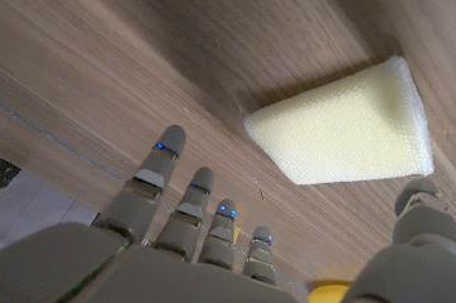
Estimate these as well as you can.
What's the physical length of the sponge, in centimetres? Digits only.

10.0

